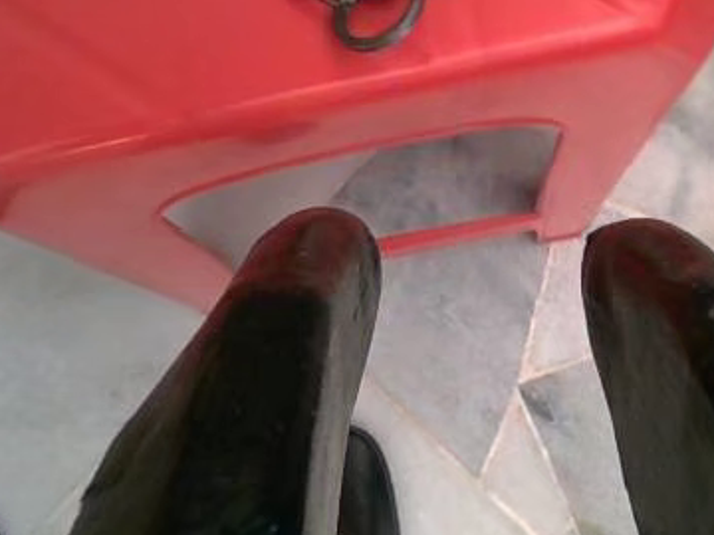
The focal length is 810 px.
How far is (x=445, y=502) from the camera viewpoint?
64.7 centimetres

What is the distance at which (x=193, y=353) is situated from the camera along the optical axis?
7.0cm

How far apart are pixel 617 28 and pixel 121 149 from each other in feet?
0.47

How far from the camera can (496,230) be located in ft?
1.74

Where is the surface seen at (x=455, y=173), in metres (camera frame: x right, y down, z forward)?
(0.082, -0.079, 0.658)

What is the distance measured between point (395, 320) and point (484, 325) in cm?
7.2

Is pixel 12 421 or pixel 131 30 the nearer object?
pixel 131 30

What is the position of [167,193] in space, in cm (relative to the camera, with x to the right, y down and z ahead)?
(-6.2, -2.5, 27.0)

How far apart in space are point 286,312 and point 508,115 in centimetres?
20.0

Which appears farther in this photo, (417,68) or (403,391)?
(403,391)

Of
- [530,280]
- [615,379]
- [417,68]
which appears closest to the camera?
[615,379]

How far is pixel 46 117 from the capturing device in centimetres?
23.2

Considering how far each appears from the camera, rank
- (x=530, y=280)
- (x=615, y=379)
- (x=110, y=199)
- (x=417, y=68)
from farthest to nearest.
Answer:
(x=530, y=280) → (x=110, y=199) → (x=417, y=68) → (x=615, y=379)

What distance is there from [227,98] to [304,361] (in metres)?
0.17

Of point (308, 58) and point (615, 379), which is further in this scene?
point (308, 58)

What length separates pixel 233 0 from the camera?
8.93 inches

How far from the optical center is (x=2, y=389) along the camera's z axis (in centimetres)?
68.3

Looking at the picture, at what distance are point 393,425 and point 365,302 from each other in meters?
0.56

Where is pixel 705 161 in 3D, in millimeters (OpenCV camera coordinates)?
(293, -88, 640)

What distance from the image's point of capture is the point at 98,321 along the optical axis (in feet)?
2.22

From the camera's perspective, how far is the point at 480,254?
2.126 feet

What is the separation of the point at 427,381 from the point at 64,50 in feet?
1.53

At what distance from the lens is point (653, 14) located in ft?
0.71
